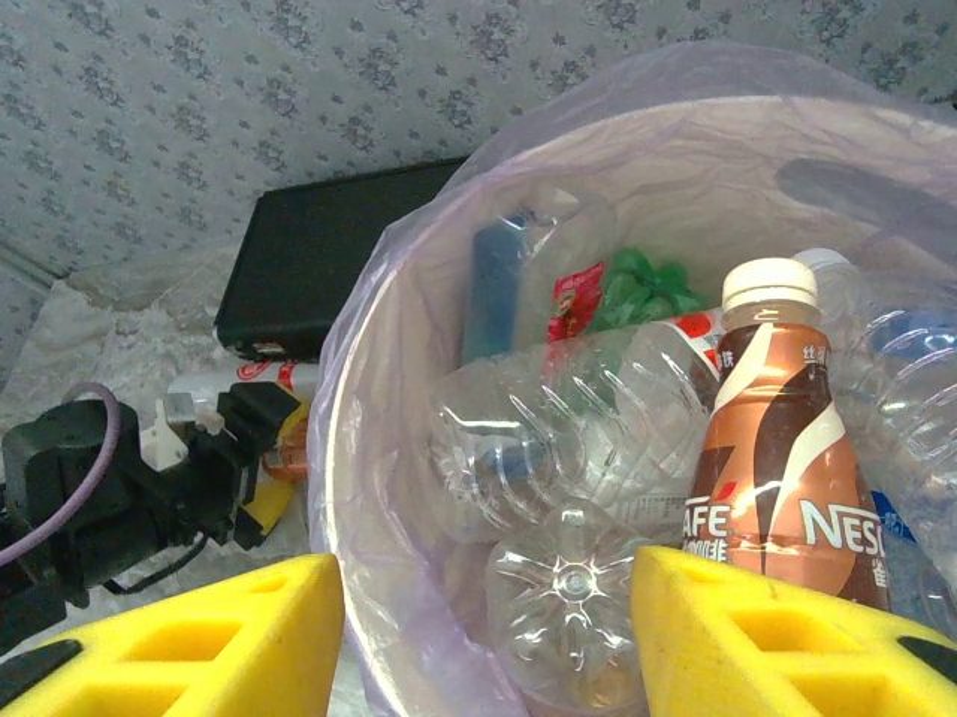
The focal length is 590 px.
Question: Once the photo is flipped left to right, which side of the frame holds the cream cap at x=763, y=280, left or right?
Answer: left

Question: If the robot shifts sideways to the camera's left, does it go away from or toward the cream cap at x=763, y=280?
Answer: away from

